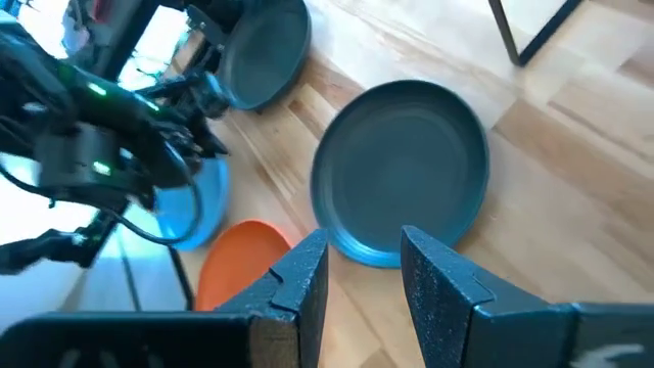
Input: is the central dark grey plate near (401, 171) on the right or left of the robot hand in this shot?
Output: Right
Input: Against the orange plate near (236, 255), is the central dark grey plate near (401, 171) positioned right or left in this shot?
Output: Right
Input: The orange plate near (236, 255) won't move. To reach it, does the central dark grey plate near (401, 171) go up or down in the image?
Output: Down
